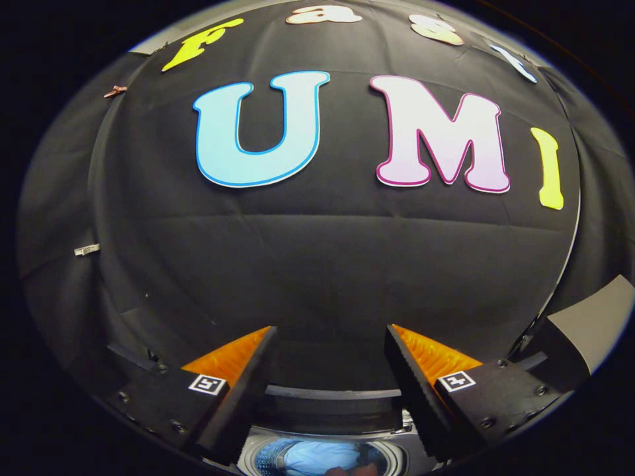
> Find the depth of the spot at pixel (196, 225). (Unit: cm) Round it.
41 cm
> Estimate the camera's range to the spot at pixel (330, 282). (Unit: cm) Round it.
42 cm
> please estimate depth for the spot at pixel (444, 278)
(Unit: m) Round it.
0.40 m
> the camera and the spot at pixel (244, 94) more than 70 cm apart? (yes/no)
no
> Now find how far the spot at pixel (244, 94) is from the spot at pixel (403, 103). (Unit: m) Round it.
0.33 m
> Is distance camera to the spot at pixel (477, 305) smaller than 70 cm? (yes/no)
yes
